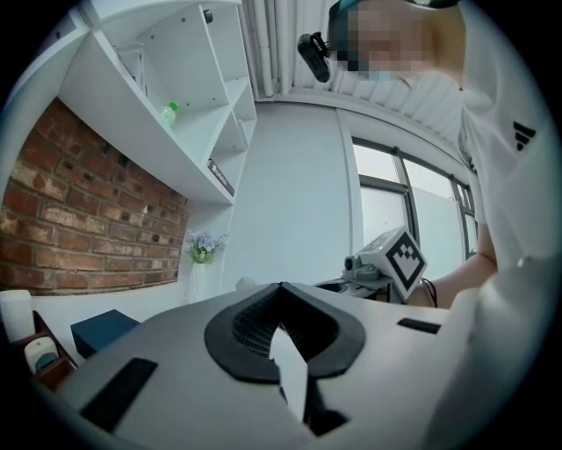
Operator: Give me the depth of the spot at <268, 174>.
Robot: about 39.5 in
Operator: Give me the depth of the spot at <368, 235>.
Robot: about 45.0 in
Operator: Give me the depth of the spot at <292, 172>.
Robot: about 39.6 in
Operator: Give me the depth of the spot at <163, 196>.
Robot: about 19.5 in
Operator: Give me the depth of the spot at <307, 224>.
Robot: about 35.4 in
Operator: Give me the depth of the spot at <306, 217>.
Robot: about 35.9 in
